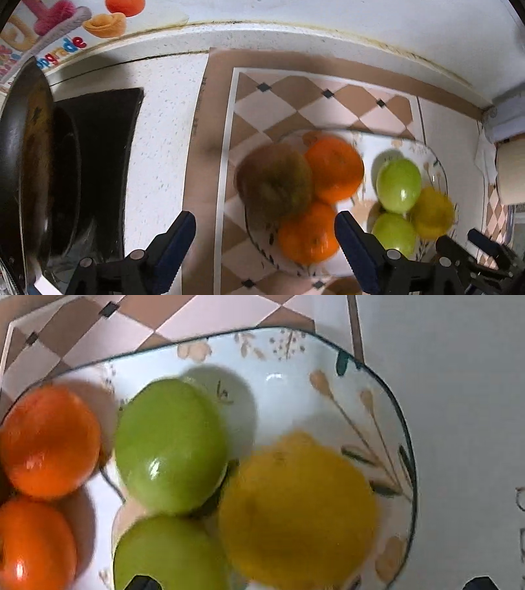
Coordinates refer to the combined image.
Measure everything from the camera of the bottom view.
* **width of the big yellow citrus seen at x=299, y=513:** 5.8 cm.
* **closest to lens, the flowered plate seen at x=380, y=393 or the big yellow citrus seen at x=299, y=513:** The big yellow citrus.
